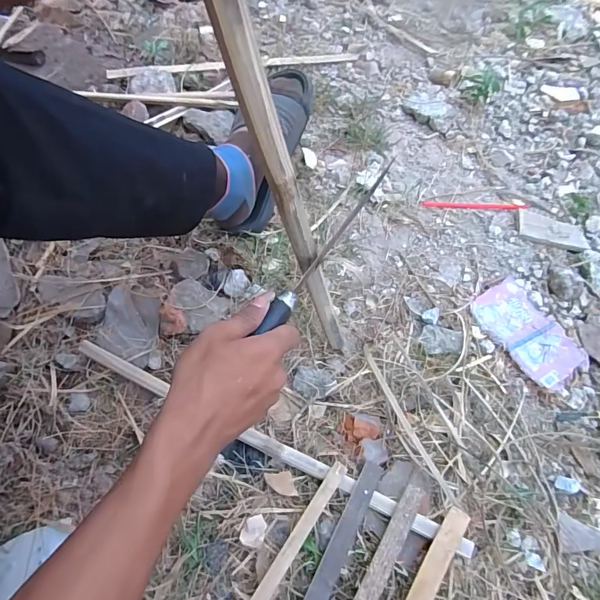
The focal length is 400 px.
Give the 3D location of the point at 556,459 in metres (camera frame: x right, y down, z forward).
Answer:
(0.317, 0.199, 0.508)

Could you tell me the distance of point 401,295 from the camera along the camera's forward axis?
608 millimetres

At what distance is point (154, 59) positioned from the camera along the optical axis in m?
0.84

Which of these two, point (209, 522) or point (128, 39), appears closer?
point (209, 522)

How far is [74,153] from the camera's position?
32.8 centimetres

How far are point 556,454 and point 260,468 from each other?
371mm

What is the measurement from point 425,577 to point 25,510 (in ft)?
1.36

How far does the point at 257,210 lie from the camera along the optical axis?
1.959 ft

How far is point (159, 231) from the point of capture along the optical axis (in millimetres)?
508

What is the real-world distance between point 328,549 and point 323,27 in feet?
3.43

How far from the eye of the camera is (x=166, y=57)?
840 mm

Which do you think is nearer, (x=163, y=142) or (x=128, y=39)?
(x=163, y=142)

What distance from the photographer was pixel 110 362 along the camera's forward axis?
49.2cm

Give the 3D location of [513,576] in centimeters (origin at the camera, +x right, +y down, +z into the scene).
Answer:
(22.5, 29.4, 42.4)

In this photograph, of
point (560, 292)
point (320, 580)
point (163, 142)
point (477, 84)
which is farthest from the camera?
point (477, 84)

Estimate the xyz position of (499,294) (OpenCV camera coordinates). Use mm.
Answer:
(297, -6, 621)

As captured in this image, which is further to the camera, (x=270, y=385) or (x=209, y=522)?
(x=209, y=522)

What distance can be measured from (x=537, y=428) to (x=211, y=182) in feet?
1.72

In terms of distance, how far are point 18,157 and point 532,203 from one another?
76.3cm

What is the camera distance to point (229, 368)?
0.28 meters

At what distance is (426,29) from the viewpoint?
0.99 metres

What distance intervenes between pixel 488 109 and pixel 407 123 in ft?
0.57

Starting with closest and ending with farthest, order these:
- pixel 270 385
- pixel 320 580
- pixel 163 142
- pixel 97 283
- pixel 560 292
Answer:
1. pixel 270 385
2. pixel 320 580
3. pixel 163 142
4. pixel 97 283
5. pixel 560 292
